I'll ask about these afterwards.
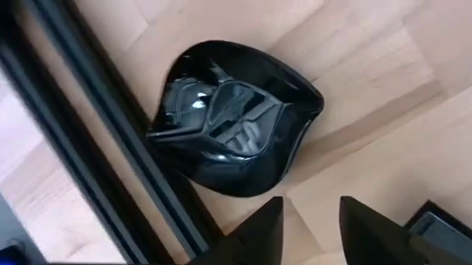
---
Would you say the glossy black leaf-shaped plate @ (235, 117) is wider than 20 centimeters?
no
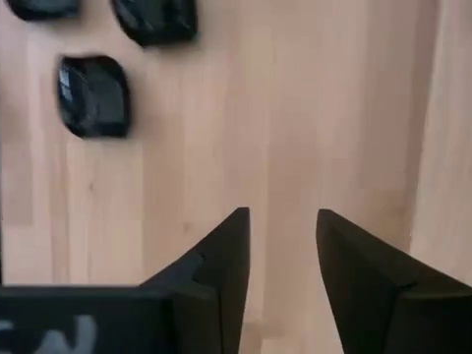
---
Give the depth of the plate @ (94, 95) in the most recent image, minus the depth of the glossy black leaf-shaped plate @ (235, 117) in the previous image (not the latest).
18.2 centimeters
